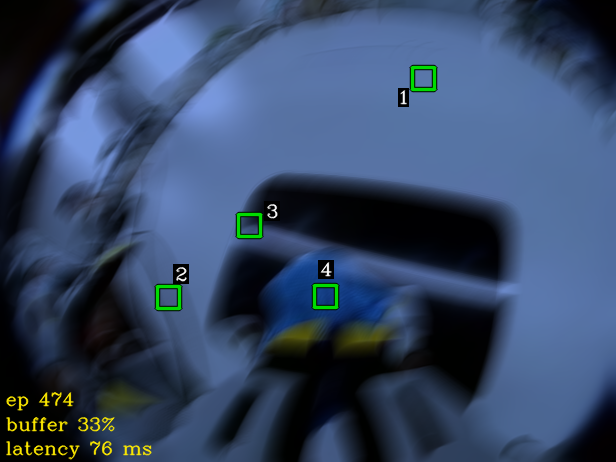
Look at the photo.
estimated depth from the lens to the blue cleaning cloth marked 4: 10.8 centimeters
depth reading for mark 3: 18.0 centimeters
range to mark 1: 19.8 centimeters
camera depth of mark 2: 19.3 centimeters
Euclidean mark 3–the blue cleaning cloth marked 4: 10.8 centimeters
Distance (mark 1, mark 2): 45.4 centimeters
